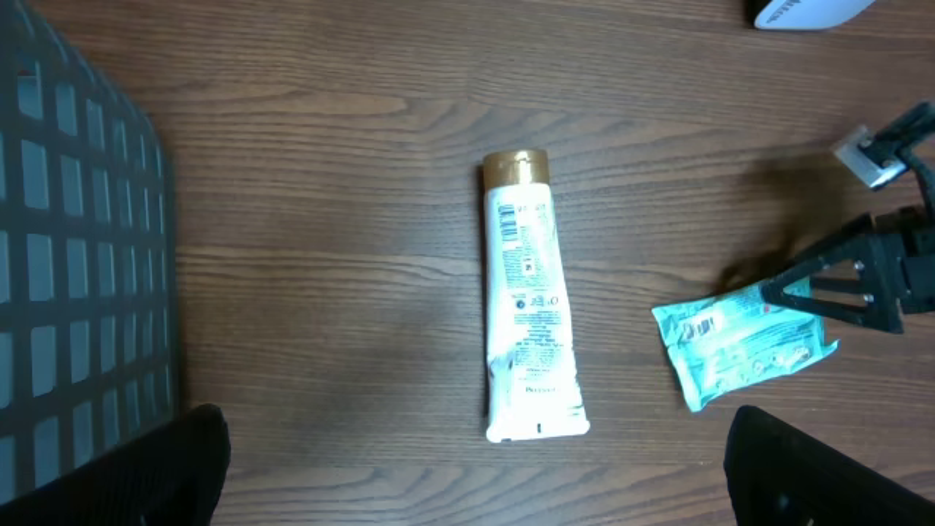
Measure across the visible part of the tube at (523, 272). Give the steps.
Real size ≈ 20.8 cm
Edge pixels: (512, 151), (538, 437)
Size in pixels = √((538 − 512)² + (437 − 151)²) = 287 px
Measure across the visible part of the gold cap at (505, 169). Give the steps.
Real size ≈ 4.5 cm
Edge pixels: (484, 172), (546, 165)
Size in pixels = √((546 − 484)² + (172 − 165)²) = 62 px
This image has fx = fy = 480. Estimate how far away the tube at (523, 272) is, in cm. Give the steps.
Depth = focal length × real size ÷ size in pixels = 480 × 20.8 ÷ 287 = 34.8 cm
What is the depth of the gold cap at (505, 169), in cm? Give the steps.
Depth = focal length × real size ÷ size in pixels = 480 × 4.5 ÷ 62 = 34.8 cm
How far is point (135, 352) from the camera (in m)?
0.251
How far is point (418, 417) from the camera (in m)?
0.361
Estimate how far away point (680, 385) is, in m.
0.387
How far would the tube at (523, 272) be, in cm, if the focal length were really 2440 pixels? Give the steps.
Depth = focal length × real size ÷ size in pixels = 2440 × 20.8 ÷ 287 = 176.8 cm
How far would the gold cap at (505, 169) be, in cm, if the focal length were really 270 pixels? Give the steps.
Depth = focal length × real size ÷ size in pixels = 270 × 4.5 ÷ 62 = 19.6 cm
